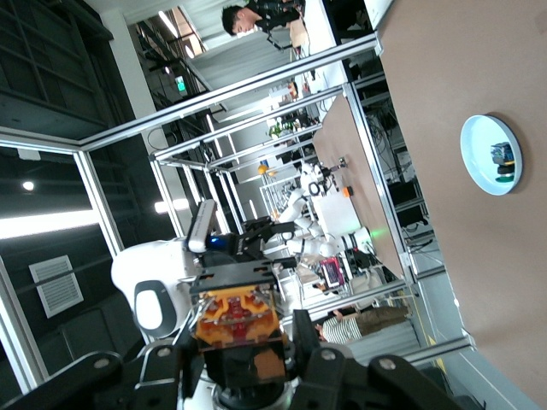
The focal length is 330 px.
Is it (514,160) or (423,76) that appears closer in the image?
(514,160)

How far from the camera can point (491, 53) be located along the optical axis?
0.639 meters

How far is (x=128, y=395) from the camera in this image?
0.103 m

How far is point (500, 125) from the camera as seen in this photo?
0.659 metres

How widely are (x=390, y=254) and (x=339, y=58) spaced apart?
4.260 feet

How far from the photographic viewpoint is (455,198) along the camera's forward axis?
3.190 ft

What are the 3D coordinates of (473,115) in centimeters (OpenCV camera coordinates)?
(45.7, -20.9, 75.5)

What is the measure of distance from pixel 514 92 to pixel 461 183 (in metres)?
0.337

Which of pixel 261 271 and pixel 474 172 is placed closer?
pixel 261 271

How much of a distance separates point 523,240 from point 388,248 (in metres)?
1.358

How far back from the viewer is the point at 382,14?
104.0 centimetres

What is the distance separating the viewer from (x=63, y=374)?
0.339 feet

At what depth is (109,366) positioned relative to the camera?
0.349 feet

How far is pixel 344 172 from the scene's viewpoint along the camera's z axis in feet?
8.913

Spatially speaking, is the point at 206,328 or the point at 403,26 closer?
the point at 206,328

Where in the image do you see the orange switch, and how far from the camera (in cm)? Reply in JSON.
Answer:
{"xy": [348, 191], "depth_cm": 266.3}

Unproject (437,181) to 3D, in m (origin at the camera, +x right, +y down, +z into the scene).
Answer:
(0.519, -0.080, 1.057)

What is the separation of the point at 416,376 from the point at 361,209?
2.515 meters
